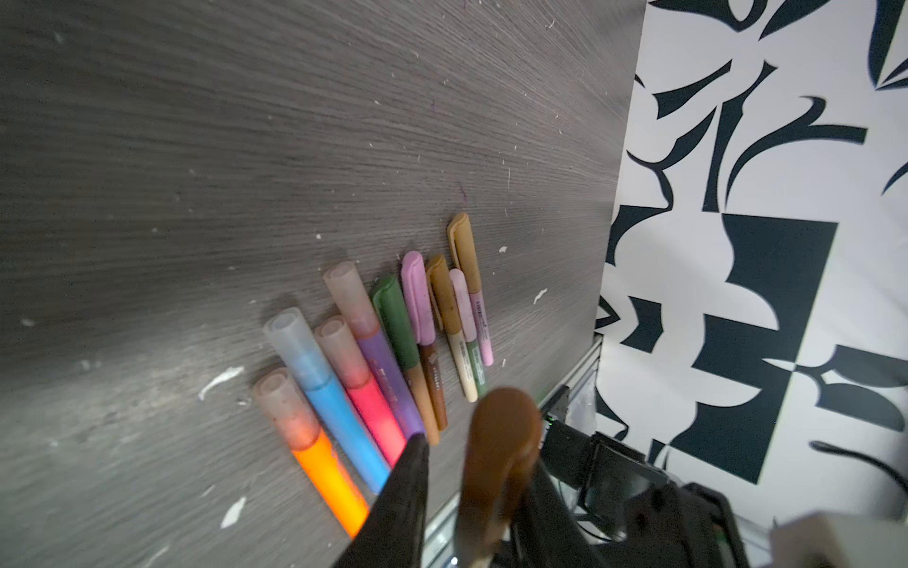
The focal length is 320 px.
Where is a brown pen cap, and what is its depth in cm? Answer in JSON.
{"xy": [458, 227], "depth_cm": 21.6}
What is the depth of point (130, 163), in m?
0.10
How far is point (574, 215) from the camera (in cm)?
41.8
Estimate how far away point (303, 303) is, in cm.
14.8
